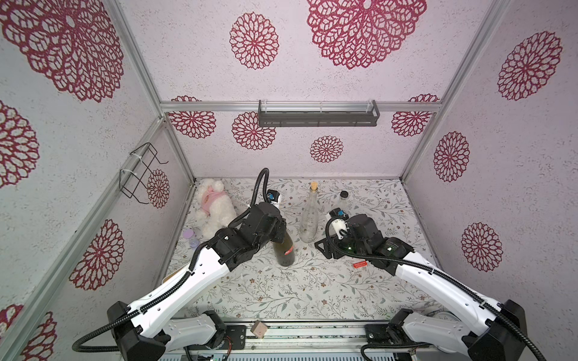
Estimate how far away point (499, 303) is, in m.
0.421
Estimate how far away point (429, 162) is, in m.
1.078
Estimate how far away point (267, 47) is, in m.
0.793
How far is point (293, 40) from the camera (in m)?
0.777
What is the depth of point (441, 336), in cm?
52.9
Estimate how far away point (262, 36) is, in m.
0.769
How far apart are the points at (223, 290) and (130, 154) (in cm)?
60.0
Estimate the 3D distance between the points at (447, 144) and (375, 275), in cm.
63.4
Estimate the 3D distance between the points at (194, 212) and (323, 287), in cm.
68.1
